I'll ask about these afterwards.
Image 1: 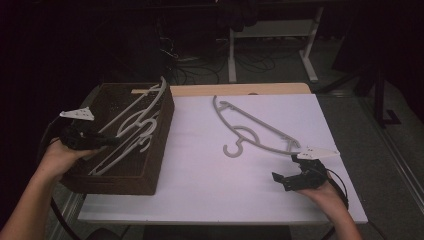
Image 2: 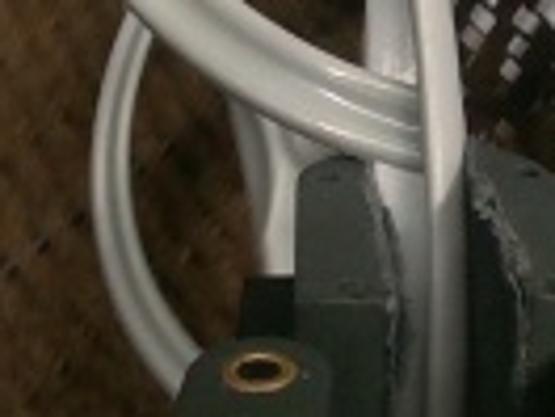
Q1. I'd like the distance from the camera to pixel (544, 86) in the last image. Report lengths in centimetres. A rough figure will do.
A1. Around 22cm.

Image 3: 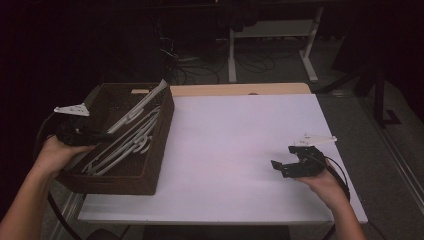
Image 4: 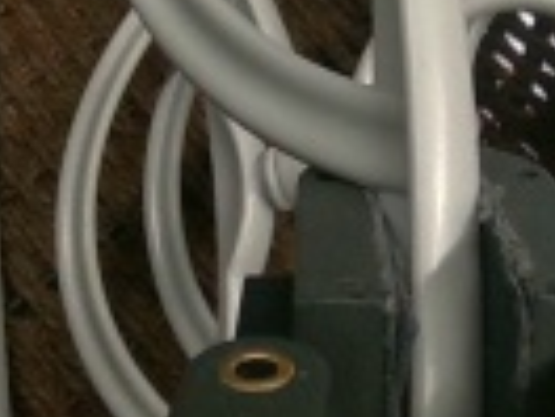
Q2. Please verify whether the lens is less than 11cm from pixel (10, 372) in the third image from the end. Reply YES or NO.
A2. NO

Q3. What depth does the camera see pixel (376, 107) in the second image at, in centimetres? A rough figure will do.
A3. 10cm, roughly.

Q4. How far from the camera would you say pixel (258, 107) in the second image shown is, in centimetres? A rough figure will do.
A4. Somewhere near 10cm.

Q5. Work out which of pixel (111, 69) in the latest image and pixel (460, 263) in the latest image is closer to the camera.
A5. It's pixel (460, 263) in the latest image.

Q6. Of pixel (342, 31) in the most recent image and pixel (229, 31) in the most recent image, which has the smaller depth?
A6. Pixel (229, 31) in the most recent image is closest.

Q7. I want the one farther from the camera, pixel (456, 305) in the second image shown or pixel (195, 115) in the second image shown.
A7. Pixel (195, 115) in the second image shown is the more distant one.

